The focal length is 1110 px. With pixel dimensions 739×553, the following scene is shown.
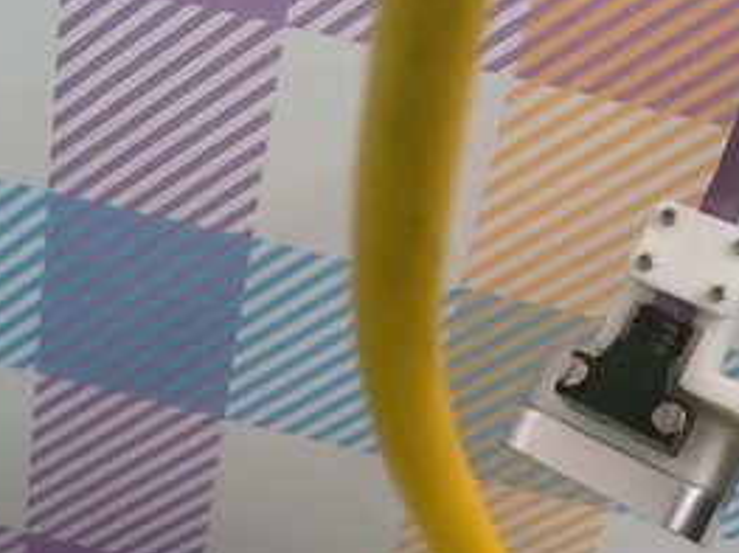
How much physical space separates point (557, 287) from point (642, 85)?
3.40 inches

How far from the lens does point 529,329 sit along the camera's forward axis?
45.7 cm

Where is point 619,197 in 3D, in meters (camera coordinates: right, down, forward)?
(0.097, -0.030, 0.431)

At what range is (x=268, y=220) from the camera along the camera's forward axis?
455 millimetres

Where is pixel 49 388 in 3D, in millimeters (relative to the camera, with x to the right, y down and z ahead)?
(-144, 51, 499)

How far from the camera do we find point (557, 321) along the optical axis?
453mm

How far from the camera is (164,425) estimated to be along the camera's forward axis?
497mm

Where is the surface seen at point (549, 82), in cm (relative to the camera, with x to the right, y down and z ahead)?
(6.8, -7.2, 41.9)

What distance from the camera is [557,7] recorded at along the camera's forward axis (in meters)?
0.408

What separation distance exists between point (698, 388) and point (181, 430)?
0.344 meters

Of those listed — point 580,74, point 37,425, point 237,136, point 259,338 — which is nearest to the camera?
point 580,74

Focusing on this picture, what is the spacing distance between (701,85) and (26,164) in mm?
269

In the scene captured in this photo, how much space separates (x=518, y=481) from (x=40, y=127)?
0.824ft

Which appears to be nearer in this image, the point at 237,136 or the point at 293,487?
the point at 237,136

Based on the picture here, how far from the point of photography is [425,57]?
4.3 cm

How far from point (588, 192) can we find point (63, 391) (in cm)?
24.8

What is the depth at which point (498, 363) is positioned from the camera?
1.522 feet

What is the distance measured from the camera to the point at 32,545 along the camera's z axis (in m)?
0.532

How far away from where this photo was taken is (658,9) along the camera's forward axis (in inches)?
15.87

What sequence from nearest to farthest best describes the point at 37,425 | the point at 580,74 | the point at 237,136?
the point at 580,74
the point at 237,136
the point at 37,425

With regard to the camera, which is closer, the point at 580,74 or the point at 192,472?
the point at 580,74

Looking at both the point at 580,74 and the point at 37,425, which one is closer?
the point at 580,74

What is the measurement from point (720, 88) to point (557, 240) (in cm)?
8.4
